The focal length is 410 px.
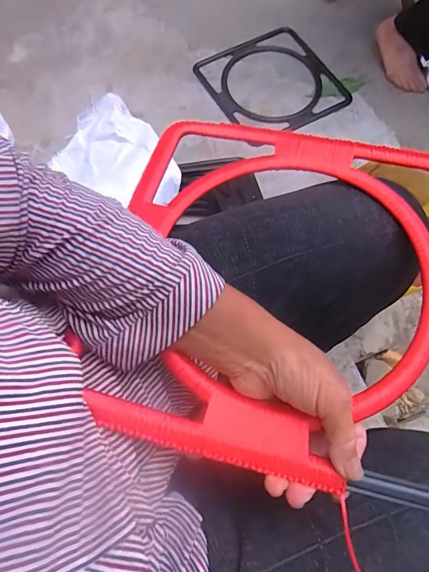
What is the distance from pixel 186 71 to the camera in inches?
41.41

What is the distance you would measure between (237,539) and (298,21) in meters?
1.34

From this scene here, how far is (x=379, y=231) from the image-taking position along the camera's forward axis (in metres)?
0.38

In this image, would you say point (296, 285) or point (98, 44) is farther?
point (98, 44)

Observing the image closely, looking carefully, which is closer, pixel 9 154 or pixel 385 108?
pixel 9 154

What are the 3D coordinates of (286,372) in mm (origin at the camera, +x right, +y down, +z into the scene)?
(51, 61, 290)

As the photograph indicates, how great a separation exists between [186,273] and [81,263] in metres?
0.07

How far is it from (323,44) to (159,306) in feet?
4.28

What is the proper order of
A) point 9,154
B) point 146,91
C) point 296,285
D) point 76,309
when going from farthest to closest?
point 146,91 → point 296,285 → point 76,309 → point 9,154

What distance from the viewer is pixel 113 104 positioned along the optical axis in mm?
897

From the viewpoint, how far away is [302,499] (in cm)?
29.1

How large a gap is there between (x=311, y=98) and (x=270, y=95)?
0.352 ft

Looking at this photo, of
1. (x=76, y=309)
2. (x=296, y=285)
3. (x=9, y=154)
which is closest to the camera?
(x=9, y=154)

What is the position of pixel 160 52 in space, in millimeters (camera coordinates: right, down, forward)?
(-144, -624, 1083)

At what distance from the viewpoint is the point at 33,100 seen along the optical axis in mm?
1121

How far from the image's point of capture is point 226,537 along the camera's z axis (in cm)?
32.9

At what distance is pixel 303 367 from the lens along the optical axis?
0.29 m

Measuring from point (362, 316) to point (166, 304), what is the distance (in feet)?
0.82

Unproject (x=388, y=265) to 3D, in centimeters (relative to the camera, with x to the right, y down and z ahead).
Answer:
(16.7, -2.0, 38.7)

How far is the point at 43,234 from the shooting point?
0.937ft

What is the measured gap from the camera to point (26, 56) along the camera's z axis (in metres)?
1.13

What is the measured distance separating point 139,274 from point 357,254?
205 mm
